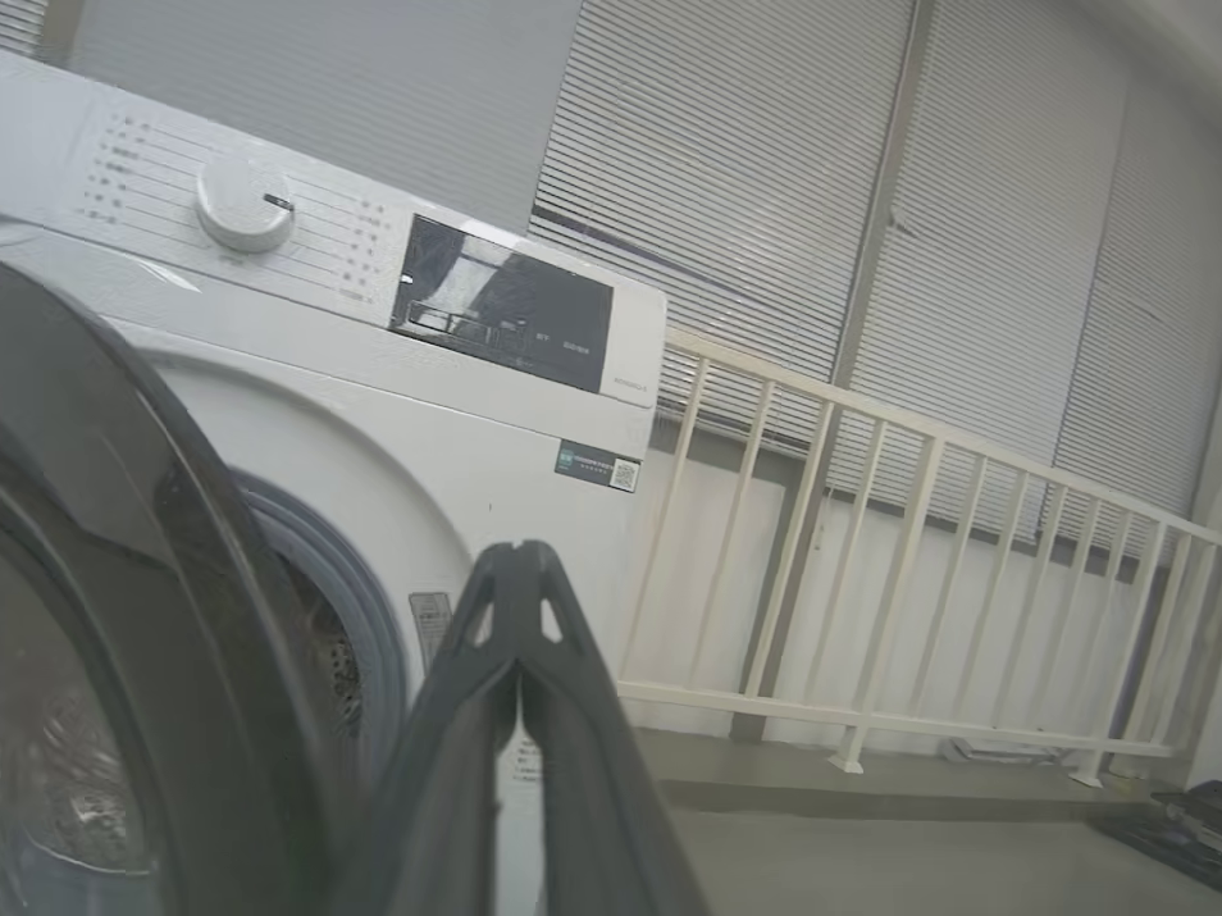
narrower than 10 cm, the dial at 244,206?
Yes
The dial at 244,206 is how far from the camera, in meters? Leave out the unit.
0.358
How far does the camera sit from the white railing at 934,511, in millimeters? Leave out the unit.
1508
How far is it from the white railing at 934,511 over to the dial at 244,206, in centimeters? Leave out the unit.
163.4
